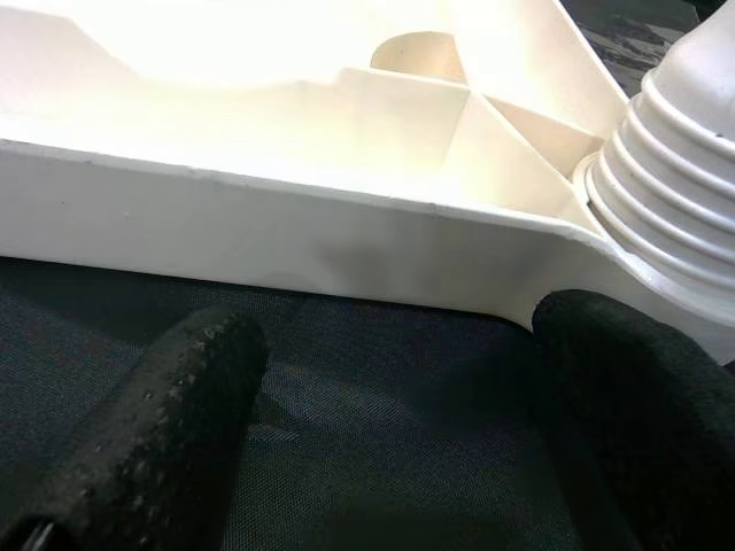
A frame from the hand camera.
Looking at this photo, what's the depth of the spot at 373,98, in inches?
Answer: Around 5 inches.
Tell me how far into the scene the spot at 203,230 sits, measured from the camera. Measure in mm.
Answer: Around 103 millimeters.
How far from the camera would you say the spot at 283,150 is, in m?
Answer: Around 0.15 meters.
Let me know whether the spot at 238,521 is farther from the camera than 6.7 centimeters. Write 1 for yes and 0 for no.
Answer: 1
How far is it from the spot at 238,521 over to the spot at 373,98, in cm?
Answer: Around 12 centimeters.
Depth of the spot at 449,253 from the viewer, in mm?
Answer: Around 96 millimeters.
